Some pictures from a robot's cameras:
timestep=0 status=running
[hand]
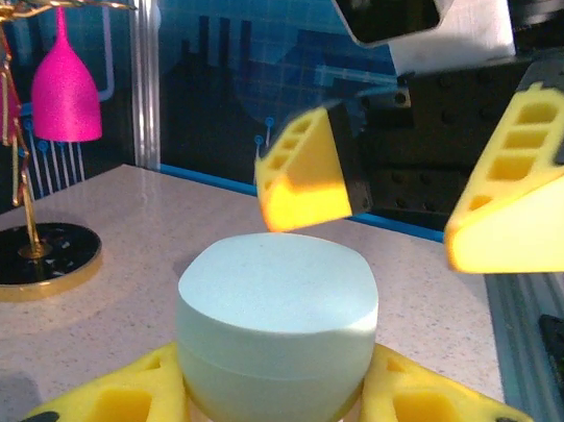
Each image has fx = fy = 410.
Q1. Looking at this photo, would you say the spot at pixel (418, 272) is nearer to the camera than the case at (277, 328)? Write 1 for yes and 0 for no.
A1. 0

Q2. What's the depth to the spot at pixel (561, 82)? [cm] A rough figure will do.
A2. ~13 cm

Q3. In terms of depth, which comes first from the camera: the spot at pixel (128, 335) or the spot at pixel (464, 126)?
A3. The spot at pixel (464, 126)

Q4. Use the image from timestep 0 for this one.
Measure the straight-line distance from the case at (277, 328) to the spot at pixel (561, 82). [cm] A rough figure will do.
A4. ~13 cm

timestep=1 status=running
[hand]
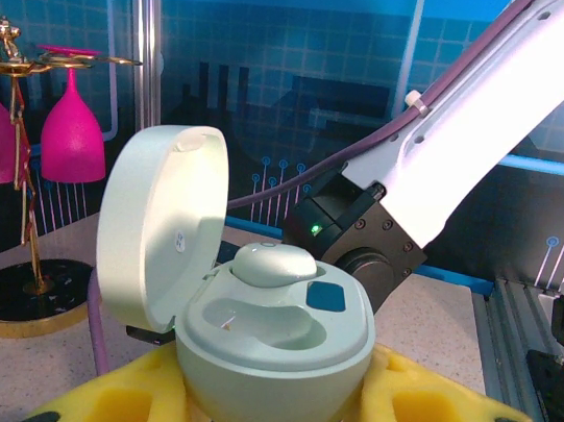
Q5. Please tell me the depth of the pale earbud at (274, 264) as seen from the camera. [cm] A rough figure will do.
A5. ~8 cm

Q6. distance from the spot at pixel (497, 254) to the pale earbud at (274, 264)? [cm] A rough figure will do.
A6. ~73 cm

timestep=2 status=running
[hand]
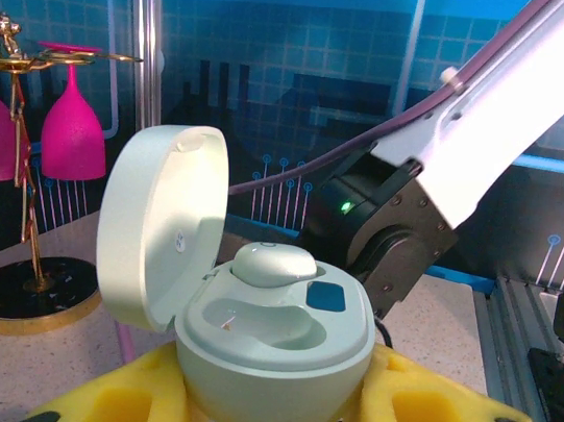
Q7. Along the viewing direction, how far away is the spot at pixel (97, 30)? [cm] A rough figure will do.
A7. ~71 cm

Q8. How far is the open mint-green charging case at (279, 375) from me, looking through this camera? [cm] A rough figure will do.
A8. ~6 cm

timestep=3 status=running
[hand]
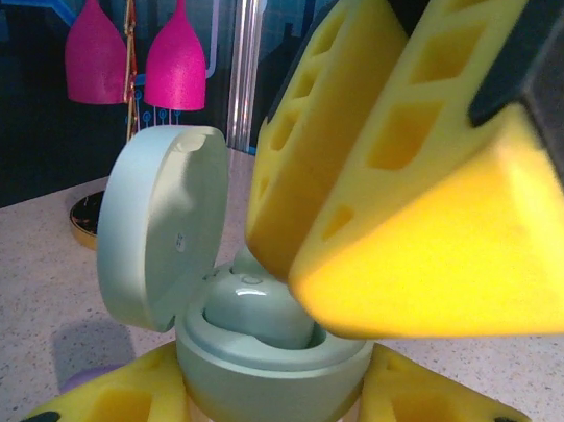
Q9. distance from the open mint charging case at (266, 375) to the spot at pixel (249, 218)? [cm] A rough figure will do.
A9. ~3 cm

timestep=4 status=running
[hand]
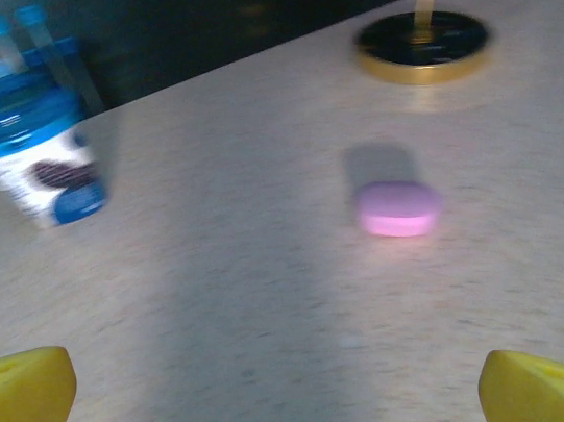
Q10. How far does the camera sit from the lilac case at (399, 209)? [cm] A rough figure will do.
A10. ~29 cm

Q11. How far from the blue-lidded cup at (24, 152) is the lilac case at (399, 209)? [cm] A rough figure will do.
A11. ~28 cm

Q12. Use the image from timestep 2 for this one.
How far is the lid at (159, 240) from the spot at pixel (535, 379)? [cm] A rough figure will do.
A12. ~54 cm

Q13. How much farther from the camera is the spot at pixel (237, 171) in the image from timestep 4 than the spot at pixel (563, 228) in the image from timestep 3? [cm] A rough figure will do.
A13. 34 cm

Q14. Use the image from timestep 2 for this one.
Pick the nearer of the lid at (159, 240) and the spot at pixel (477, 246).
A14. The lid at (159, 240)

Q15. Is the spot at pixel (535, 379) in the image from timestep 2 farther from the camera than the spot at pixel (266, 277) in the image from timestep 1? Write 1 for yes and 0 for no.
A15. 1

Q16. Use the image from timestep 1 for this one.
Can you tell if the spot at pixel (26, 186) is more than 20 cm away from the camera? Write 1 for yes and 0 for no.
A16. 1

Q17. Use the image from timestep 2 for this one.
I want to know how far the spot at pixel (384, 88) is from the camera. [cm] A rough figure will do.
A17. ~70 cm

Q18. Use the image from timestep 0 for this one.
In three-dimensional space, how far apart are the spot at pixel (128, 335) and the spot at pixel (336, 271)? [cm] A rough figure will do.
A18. ~39 cm

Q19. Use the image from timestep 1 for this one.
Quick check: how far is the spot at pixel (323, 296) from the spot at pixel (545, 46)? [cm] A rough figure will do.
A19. ~22 cm

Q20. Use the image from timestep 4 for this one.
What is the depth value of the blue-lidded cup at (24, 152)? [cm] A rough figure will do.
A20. ~30 cm

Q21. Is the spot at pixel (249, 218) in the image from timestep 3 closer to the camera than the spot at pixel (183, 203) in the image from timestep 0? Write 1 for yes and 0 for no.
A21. 1

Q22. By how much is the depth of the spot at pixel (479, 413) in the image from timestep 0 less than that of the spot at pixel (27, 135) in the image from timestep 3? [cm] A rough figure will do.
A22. 47 cm

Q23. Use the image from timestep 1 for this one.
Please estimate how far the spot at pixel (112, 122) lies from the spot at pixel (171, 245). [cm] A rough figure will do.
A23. ~79 cm

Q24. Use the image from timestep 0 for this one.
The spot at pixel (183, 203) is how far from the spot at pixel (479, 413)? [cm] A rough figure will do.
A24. ~68 cm

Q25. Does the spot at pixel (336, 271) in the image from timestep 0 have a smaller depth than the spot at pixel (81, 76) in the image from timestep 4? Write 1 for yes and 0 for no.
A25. 1

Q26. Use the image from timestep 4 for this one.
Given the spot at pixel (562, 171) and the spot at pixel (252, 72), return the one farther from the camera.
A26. The spot at pixel (252, 72)

